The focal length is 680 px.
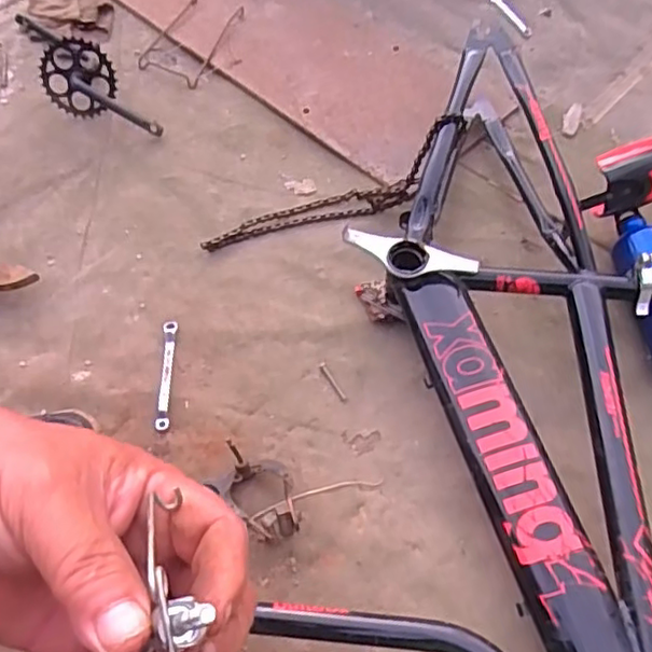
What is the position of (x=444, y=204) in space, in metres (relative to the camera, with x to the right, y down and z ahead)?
(0.153, -0.157, 0.893)

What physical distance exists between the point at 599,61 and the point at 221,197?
23.82 inches

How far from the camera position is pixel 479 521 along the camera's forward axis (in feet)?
2.28

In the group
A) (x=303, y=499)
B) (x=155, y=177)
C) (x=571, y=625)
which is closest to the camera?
(x=571, y=625)

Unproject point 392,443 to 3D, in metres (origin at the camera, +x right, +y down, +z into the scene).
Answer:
(0.073, 0.130, 0.743)

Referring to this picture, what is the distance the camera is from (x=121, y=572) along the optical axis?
0.660ft

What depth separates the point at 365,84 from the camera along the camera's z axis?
101.8 centimetres

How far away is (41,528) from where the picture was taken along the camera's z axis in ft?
0.67

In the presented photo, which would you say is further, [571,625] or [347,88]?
[347,88]

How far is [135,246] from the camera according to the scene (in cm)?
89.3

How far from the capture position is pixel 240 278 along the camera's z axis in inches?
33.67

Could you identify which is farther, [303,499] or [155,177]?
[155,177]

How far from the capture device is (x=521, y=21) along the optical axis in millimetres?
1085

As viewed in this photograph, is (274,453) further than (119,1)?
No

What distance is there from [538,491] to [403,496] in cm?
14.0

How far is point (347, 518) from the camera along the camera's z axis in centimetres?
69.3

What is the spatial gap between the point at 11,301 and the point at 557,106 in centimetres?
78.9

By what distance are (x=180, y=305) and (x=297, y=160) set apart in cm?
27.6

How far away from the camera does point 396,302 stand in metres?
0.81

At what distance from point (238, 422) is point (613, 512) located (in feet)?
1.28

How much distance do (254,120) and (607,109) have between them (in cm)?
50.2

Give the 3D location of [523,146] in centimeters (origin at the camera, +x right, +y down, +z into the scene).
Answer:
(27.5, -25.1, 97.3)

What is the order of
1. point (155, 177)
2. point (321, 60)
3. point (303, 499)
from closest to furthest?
point (303, 499)
point (155, 177)
point (321, 60)
